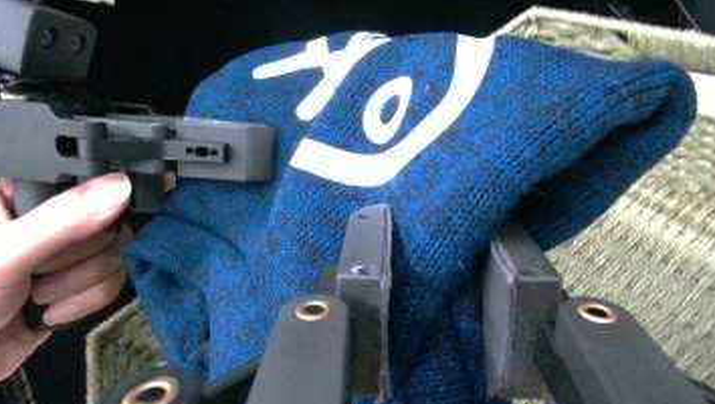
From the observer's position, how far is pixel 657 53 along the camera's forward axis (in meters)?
0.250

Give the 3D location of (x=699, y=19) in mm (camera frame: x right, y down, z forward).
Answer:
(870, -465, 1059)

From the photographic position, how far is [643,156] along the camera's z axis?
0.087 m

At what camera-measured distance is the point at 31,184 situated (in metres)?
0.205

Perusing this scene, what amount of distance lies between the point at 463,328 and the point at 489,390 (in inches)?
0.49

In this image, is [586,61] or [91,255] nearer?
[586,61]

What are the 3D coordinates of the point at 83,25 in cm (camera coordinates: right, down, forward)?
(-12.7, -8.3, 21.3)

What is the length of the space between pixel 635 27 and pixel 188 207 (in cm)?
27.6

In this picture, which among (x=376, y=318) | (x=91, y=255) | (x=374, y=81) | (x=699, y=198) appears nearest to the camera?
(x=376, y=318)

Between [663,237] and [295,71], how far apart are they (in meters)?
0.256

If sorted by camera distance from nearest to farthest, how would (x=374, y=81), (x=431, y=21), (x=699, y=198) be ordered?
(x=374, y=81)
(x=699, y=198)
(x=431, y=21)

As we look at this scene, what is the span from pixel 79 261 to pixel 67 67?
9.1cm

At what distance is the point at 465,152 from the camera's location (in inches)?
3.39

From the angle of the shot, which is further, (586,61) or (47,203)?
(47,203)

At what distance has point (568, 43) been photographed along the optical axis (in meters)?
0.312

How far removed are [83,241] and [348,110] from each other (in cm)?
15.0

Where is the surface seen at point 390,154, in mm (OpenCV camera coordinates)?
(8, -12, 107)

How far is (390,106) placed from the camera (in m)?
0.121

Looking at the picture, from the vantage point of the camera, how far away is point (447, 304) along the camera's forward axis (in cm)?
8.6

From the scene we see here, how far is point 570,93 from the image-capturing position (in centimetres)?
7.7

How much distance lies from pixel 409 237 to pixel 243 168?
12.1cm

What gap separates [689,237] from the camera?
0.885 ft

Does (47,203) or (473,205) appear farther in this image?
(47,203)
